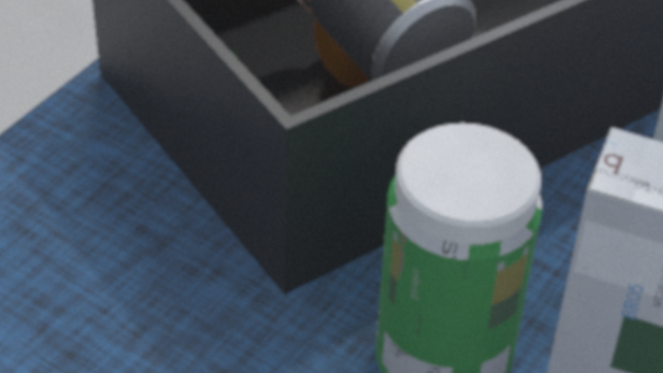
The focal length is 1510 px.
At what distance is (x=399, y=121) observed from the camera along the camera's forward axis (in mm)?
749

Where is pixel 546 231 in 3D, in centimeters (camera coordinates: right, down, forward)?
(11.8, 2.5, 82.4)

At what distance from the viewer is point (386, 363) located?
736 mm

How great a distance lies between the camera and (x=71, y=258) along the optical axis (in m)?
0.80

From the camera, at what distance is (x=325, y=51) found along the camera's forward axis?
0.86 metres

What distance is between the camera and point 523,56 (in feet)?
2.54

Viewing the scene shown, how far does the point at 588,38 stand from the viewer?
0.80m

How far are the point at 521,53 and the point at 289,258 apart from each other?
15.9 cm

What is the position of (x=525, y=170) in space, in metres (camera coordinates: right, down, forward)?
(0.086, -0.007, 0.665)

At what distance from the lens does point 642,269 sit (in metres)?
0.61

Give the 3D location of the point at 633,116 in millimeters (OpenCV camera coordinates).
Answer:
(178, -42, 881)

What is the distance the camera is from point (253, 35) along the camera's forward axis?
92.5 cm

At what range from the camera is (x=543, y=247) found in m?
0.81
